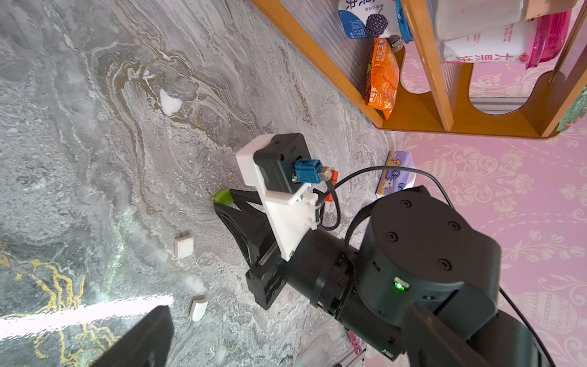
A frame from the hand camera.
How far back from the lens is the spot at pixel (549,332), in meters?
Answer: About 0.618 m
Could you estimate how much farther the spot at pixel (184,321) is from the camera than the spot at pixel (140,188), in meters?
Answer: About 0.059 m
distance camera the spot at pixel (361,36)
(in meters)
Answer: About 0.388 m
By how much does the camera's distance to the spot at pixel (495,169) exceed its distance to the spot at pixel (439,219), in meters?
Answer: About 0.567 m
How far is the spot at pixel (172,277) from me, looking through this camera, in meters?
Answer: About 0.252 m
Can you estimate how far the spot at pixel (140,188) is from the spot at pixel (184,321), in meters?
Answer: About 0.147 m
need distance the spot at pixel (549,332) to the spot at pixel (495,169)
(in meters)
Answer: About 0.379 m
